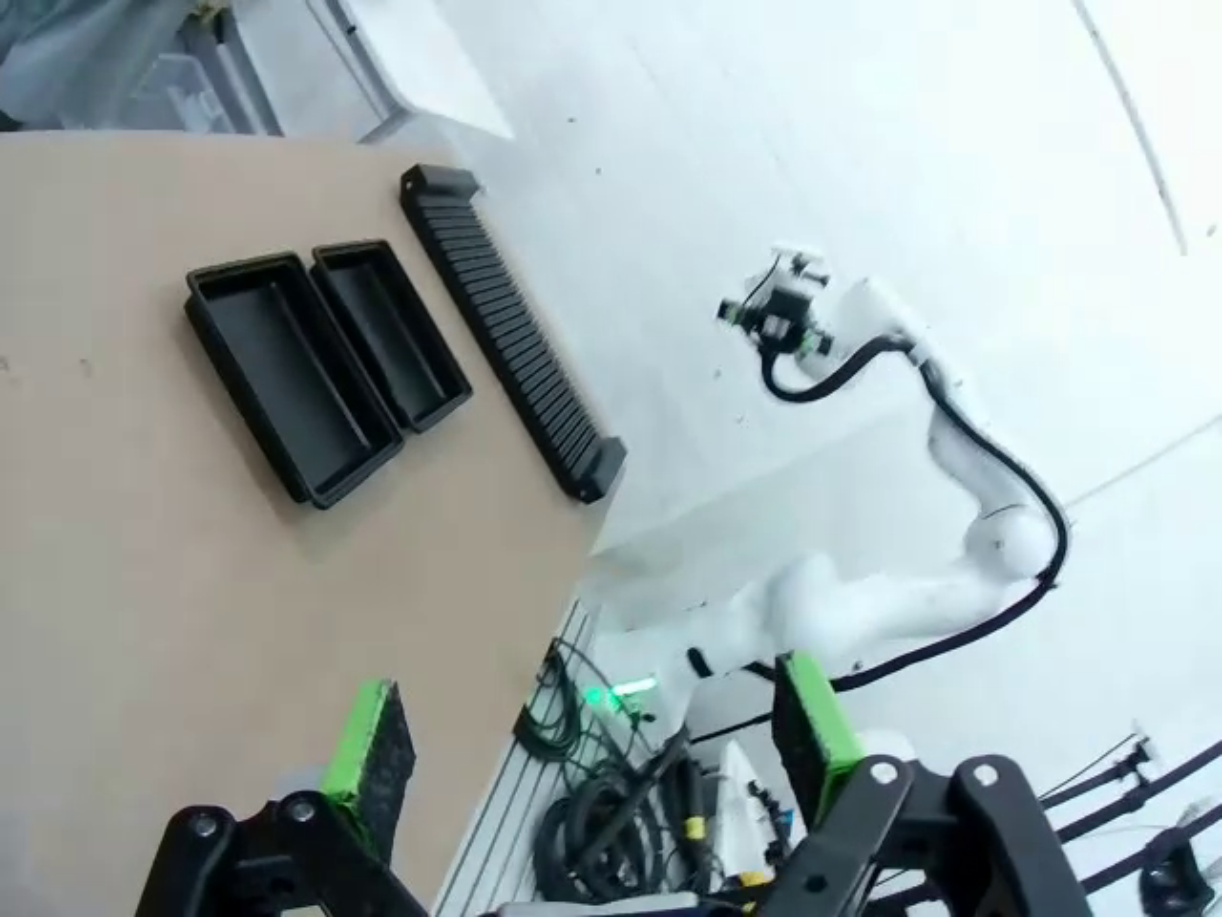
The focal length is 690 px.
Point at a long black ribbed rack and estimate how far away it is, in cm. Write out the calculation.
Pixel: (583, 459)
Edges: (423, 166), (606, 493)
Size in pixels = √((606 − 423)² + (493 − 166)²) = 375 px
True size ≈ 46.8 cm
Depth = focal length × true size ÷ size in pixels = 690 × 46.8 ÷ 375 = 86.1 cm
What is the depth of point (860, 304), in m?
0.843
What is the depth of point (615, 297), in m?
1.947
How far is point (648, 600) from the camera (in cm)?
218.9
